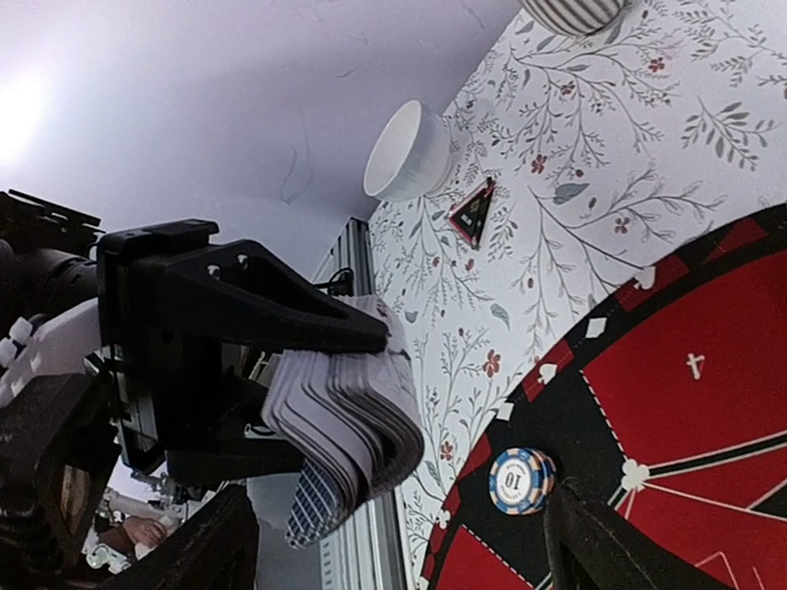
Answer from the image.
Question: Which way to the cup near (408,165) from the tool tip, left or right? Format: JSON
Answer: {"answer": "right"}

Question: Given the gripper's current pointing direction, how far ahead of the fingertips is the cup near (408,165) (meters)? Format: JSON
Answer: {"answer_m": 0.348}

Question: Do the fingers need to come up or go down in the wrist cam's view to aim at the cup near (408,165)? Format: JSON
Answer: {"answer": "up"}

